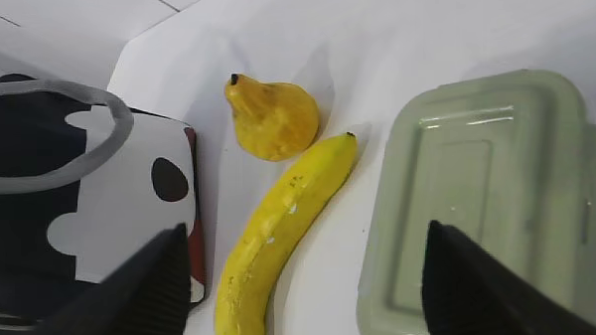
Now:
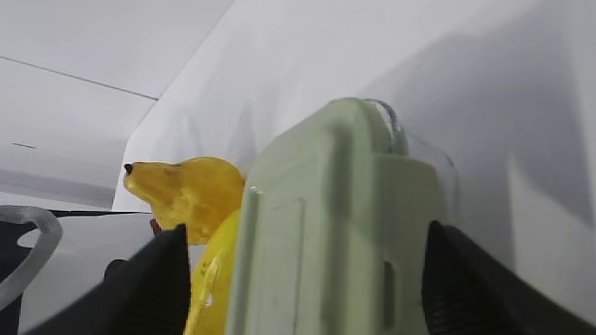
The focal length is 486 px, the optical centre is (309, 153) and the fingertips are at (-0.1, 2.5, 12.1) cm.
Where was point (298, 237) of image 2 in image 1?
[485, 170]
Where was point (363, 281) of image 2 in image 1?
[568, 210]
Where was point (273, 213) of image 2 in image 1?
[444, 147]
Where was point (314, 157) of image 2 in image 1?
[510, 112]
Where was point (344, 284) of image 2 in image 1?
[548, 210]
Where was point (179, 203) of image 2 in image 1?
[269, 120]
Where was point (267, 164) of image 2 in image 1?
[438, 107]
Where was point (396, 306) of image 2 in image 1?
[589, 230]
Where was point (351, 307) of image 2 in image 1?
[555, 226]
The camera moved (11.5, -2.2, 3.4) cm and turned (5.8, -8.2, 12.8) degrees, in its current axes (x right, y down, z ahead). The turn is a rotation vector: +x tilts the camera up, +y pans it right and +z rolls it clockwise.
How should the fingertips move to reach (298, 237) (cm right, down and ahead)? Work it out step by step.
In image 1: (485, 170)
Lens distortion: small
Corrected for the turn = (485, 170) rotated by (-5.8, 8.2, -12.8) degrees = (574, 171)
Parallax in x = 574 - 298 = 276 px
Pixels from centre = 574 - 309 = 265 px
Depth = (focal length * move right - pixels from centre * move ahead) / parallax = (486 * 11.5 - 265 * 3.4) / 276 = (5589 - 901) / 276 = 4688 / 276 = 17.0 cm
Right of the camera = (x - centre x) * depth / focal length = (298 - 309) * 17.0 / 486 = -0.4 cm
Down from the camera = (y - centre y) * depth / focal length = (237 - 153) * 17.0 / 486 = 2.9 cm
From the fingertips = (right, down, depth) - fingertips = (-0.4, 2.9, 17.0) - (-0.1, 2.5, 12.1) = (-0.3, 0.4, 4.9) cm
If I closed now, would that point be between the fingertips? no
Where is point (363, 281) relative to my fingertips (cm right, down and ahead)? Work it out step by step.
In image 1: (568, 210)
Lens distortion: small
Corrected for the turn = (568, 210) rotated by (-5.8, 8.2, -12.8) degrees = (682, 194)
Parallax in x = 682 - 363 = 319 px
Pixels from centre = 682 - 309 = 373 px
Depth = (focal length * move right - pixels from centre * move ahead) / parallax = (486 * 11.5 - 373 * 3.4) / 319 = (5589 - 1268.2) / 319 = 4320.8 / 319 = 13.5 cm
Right of the camera = (x - centre x) * depth / focal length = (363 - 309) * 13.5 / 486 = 1.5 cm
Down from the camera = (y - centre y) * depth / focal length = (281 - 153) * 13.5 / 486 = 3.6 cm
From the fingertips = (right, down, depth) - fingertips = (1.5, 3.6, 13.5) - (-0.1, 2.5, 12.1) = (1.6, 1.1, 1.4) cm
If I closed now, would that point be between the fingertips? maybe
